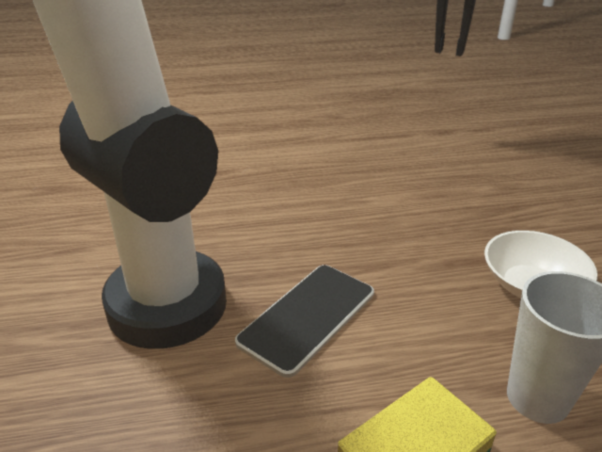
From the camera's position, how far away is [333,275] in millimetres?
603

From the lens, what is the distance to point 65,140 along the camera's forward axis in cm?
46.1

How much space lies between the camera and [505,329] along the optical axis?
1.801ft

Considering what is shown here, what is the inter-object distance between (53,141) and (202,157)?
532 millimetres

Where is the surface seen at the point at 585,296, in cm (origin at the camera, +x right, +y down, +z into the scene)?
(22.6, 5.6, 44.5)

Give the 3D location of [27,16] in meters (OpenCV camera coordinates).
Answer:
(-0.728, -0.557, 1.491)

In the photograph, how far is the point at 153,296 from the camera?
0.518 meters

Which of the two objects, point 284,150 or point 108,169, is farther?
point 284,150

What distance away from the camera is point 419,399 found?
44.9cm

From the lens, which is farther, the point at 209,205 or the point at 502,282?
the point at 209,205

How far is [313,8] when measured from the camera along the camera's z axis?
1554 millimetres

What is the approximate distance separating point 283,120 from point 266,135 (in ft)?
0.208

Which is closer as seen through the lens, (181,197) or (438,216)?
(181,197)

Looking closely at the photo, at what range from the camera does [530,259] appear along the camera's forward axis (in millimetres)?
626

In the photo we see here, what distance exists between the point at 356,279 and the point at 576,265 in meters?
0.236

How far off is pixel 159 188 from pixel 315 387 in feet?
0.712

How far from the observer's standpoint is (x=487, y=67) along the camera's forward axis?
116.5cm
